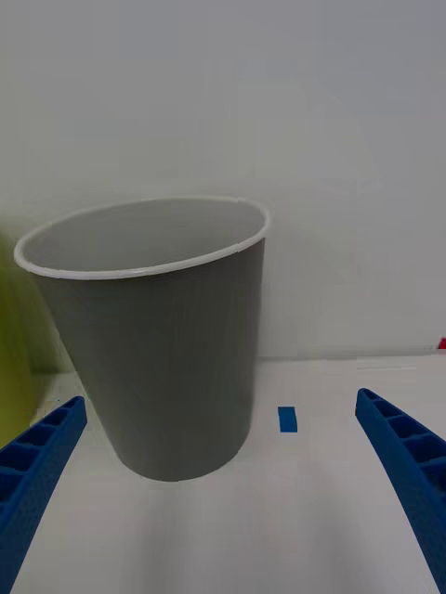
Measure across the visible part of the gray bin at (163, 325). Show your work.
True size ≈ 27.9 cm
Opposite edges: (142, 200), (142, 474)
Apparent size = 474 - 200 = 274 px
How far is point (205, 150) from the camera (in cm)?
37.2
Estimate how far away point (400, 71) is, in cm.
33.6
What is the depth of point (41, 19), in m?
0.316
